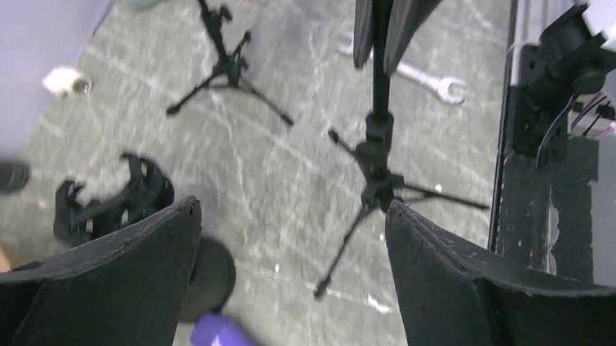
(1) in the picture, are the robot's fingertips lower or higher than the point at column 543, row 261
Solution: higher
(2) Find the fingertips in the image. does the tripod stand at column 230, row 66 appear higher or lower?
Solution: higher
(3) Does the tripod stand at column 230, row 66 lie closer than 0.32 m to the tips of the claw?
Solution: no
